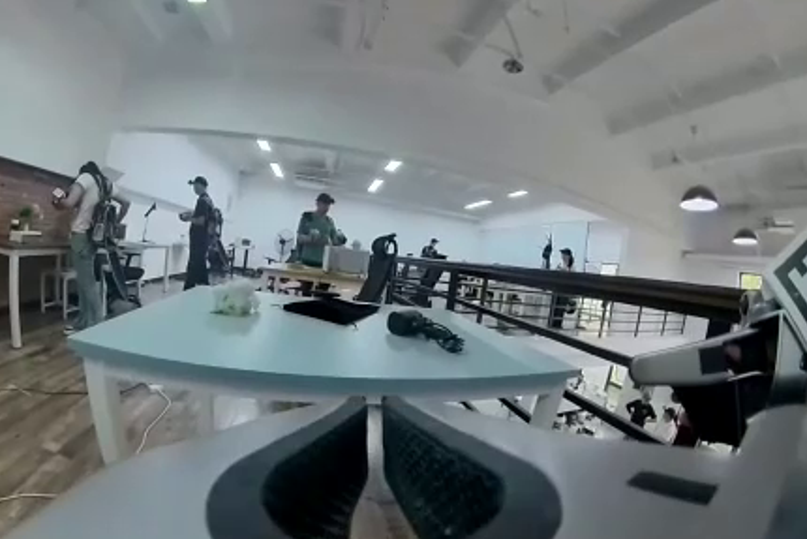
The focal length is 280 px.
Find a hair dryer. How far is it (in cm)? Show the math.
Pixel: (413, 327)
Edges: (389, 317), (463, 340)
Size in the image = √((463 - 389)² + (340 - 317)²) = 77 px
Physical size ≈ 21.9 cm
Distance = focal length × physical size / size in the image = 280 × 21.9 / 77 = 79.6 cm
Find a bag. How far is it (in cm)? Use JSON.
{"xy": [329, 310], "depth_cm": 96.6}
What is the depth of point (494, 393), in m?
0.573
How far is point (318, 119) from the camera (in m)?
2.889
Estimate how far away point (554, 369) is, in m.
0.632
